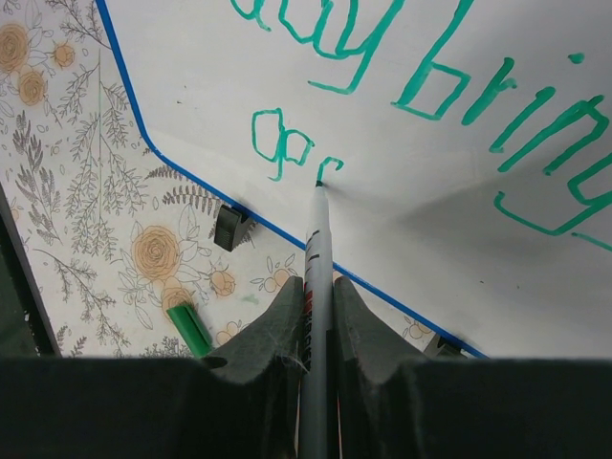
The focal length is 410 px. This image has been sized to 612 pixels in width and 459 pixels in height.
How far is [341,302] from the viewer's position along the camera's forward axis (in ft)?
0.38

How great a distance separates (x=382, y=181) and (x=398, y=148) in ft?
0.07

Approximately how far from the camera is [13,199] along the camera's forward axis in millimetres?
343

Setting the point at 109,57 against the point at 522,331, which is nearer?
the point at 522,331

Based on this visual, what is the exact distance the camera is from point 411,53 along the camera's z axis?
0.12m

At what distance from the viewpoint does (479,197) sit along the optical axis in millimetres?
146

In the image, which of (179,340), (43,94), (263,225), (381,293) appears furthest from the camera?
(43,94)

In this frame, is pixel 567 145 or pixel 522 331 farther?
pixel 522 331

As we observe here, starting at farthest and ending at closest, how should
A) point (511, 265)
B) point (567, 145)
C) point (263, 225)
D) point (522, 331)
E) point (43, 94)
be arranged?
1. point (43, 94)
2. point (263, 225)
3. point (522, 331)
4. point (511, 265)
5. point (567, 145)

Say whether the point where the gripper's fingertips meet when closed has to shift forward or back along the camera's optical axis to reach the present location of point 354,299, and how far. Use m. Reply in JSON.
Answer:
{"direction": "back", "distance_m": 0.030}

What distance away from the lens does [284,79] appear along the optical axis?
0.16 m

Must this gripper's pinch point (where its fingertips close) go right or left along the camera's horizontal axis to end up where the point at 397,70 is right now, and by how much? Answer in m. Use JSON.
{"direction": "right", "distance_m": 0.024}

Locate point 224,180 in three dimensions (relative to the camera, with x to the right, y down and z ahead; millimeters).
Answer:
(-47, -28, 242)

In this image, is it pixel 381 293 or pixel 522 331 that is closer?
pixel 522 331

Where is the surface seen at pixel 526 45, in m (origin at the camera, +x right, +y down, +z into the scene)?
(0.056, -0.047, 0.103)

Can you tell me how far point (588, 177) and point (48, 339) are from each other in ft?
1.23

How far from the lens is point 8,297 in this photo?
1.122 ft

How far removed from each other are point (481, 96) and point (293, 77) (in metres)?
0.07

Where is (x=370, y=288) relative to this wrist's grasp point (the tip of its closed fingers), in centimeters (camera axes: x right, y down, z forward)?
(3.2, 1.3, 8.3)

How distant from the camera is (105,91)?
1.034ft

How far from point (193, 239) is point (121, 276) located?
67mm

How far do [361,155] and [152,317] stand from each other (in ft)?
0.70

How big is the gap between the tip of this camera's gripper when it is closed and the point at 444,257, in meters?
0.06

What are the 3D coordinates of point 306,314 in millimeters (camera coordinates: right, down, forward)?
(0, 25, 125)

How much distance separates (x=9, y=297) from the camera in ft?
1.12

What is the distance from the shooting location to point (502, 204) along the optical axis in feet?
0.47

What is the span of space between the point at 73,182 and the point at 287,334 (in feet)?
0.97
